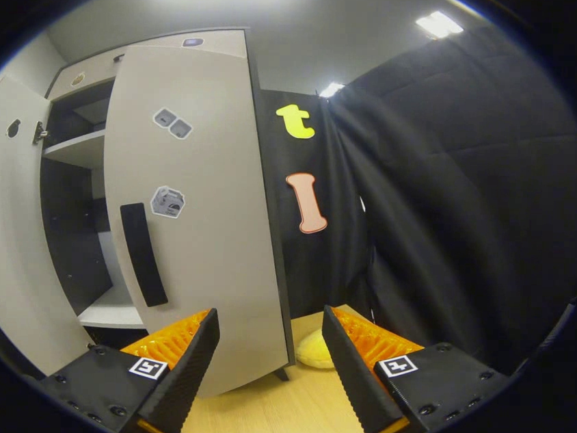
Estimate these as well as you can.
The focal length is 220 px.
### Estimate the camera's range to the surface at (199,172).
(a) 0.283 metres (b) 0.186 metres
a

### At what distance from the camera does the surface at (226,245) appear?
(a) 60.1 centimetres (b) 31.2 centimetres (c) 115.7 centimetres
b

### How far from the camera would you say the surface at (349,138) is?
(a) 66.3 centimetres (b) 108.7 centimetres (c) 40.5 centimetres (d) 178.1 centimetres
b

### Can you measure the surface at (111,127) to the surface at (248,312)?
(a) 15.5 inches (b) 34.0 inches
a

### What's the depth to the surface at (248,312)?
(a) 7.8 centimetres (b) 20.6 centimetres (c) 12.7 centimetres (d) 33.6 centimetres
d

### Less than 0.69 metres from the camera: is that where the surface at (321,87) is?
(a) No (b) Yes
a

